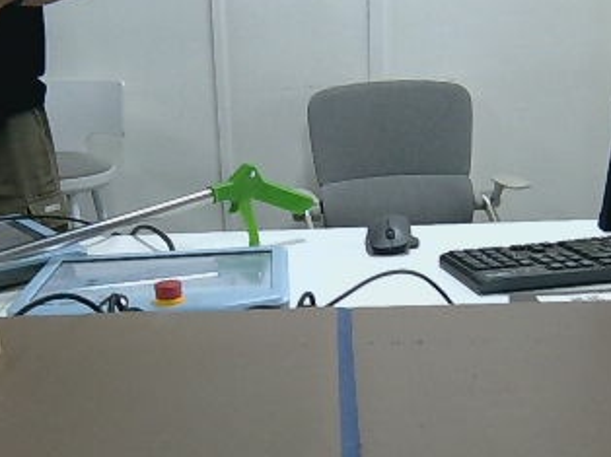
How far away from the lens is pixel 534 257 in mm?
1097

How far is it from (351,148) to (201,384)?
6.163 ft

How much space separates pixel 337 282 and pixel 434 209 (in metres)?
1.321

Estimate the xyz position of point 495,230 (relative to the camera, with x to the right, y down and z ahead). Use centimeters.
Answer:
(27.3, 0.4, 130.6)

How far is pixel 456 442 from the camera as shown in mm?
455

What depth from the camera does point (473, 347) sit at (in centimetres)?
58.6

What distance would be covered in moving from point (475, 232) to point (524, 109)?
1.347 meters

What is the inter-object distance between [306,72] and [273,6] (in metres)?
0.195

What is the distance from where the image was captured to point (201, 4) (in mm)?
2473

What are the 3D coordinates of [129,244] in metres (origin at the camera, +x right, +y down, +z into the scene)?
(-0.257, 0.023, 1.311)

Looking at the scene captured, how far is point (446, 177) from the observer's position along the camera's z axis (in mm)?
2392

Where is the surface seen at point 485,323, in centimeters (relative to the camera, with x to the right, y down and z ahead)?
(12.5, 6.7, 62.6)

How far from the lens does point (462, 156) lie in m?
2.417

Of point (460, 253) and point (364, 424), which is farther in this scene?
point (460, 253)

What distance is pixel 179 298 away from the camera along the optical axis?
91.9 cm

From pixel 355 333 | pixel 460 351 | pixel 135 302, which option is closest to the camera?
pixel 460 351

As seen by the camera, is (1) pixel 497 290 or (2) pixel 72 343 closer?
(2) pixel 72 343

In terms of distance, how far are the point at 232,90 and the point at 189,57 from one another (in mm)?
146

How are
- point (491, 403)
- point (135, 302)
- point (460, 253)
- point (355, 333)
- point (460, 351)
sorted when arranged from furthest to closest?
point (460, 253), point (135, 302), point (355, 333), point (460, 351), point (491, 403)

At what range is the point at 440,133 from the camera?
240.1 cm

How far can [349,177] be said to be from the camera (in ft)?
7.851

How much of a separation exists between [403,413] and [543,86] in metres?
2.188

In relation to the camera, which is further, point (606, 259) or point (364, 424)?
point (606, 259)
